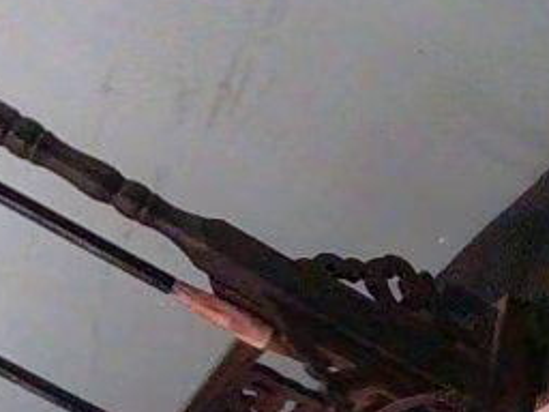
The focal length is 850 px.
Input: Is distance camera to the spot at pixel x=492, y=372 smaller than 64cm? Reply YES or NO.
Output: YES
Input: When you look at this picture and think about how far things are from the camera, which would you say is nearer, the spot at pixel x=511, y=269 or the spot at pixel x=179, y=290? Tell me briefly.
Output: That's the spot at pixel x=179, y=290.
Input: Please tell me the depth of the spot at pixel x=16, y=348 as seen from the camera. Tell me briefly.
Output: The spot at pixel x=16, y=348 sits about 73.5cm away.
Input: Compute the depth of the spot at pixel x=271, y=295 in camera coordinates. Tell me briefly.
Output: The camera is 28.4cm from the spot at pixel x=271, y=295.
Input: Range to the spot at pixel x=374, y=393? Tell me briefly.
Output: 28.0cm or so.
Input: What's the z-distance of the spot at pixel x=352, y=269 from the camera? Tell me briefly.
Output: Somewhere near 30.6cm.
Input: What distance separates the spot at pixel x=352, y=269 from the spot at pixel x=271, y=295? Tell me briefly.
Output: My estimate is 3.7cm.
